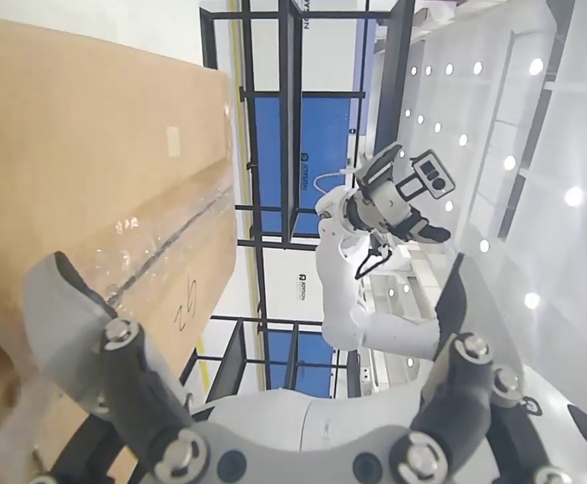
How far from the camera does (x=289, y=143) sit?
3.463 feet

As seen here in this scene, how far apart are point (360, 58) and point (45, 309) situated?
3.123m

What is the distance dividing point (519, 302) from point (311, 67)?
5112 millimetres

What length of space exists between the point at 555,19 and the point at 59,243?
6908 mm

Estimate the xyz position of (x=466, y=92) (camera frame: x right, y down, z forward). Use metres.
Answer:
(3.328, -2.874, 5.952)

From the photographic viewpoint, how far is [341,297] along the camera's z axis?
65.2cm

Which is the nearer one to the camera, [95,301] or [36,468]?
[95,301]

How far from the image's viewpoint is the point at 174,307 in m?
0.238

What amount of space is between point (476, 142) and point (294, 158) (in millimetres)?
5823

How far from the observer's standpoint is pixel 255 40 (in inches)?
104.96

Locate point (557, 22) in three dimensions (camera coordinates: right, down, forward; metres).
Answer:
(4.042, -3.370, 4.479)

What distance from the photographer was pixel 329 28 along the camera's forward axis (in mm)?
2608

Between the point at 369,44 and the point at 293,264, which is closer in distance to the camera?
the point at 369,44

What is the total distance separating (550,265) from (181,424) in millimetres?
6191

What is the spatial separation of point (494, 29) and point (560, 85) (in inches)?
64.65

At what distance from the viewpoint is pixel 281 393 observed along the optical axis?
61.6 centimetres

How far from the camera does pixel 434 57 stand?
6371mm

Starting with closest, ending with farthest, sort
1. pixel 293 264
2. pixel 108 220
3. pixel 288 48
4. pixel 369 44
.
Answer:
pixel 108 220
pixel 288 48
pixel 369 44
pixel 293 264

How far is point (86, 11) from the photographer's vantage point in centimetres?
33.3

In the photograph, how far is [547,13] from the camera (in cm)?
448.9

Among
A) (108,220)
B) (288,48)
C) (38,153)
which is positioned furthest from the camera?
(288,48)

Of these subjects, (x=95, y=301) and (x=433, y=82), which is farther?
(x=433, y=82)

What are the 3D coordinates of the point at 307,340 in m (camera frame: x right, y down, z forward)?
(0.181, 1.243, 4.020)
